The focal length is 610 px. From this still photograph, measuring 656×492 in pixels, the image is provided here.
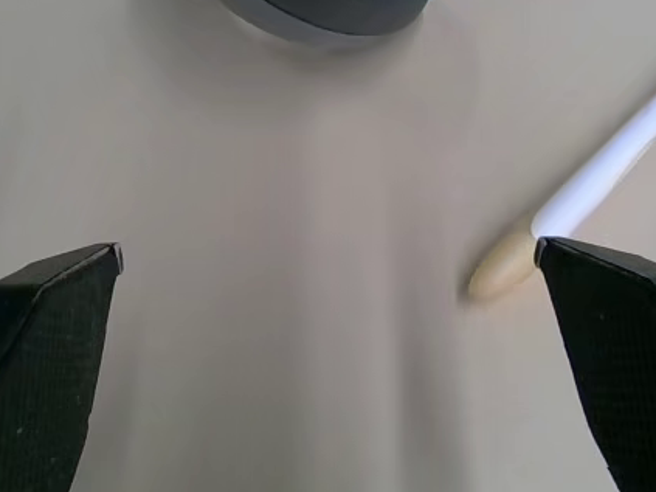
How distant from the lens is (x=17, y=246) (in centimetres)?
18.8

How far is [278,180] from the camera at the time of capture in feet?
0.658

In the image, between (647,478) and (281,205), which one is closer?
(647,478)

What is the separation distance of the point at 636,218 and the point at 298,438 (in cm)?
11.9

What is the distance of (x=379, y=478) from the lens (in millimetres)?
165

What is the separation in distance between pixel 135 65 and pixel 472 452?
6.68 inches

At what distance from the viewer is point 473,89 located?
209mm

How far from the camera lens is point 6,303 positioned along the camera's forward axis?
7.1 cm

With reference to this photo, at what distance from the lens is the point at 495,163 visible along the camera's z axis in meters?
0.198

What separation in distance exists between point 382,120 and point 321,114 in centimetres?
2.1

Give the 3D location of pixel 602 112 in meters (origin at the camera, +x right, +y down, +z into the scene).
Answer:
(0.090, -0.044, 0.200)

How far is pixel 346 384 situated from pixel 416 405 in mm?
20

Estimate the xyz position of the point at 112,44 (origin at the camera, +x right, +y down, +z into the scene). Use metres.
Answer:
(-0.080, -0.075, 0.221)

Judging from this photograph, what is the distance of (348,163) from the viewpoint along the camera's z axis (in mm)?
202

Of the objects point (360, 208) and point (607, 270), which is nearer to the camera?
point (607, 270)

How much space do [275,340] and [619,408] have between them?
0.113 metres

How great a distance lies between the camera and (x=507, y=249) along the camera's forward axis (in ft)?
0.588

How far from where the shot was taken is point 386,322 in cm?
18.1

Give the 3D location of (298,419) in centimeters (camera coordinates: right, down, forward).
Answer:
(-0.8, 4.8, 17.2)

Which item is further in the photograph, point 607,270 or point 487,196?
point 487,196
